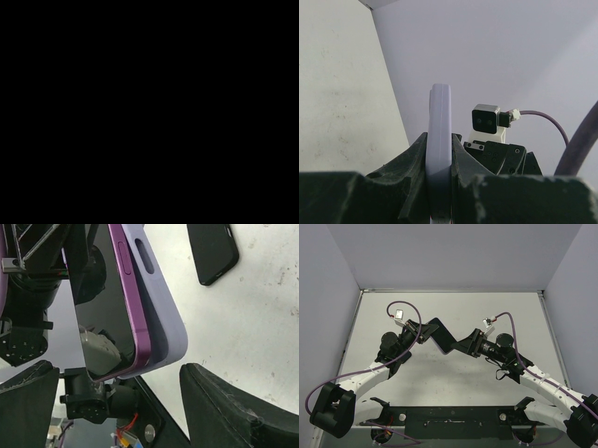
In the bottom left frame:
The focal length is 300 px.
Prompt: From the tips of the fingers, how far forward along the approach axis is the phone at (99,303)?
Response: 3.4 centimetres or so.

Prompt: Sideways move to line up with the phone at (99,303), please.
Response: About 1.0 centimetres left.

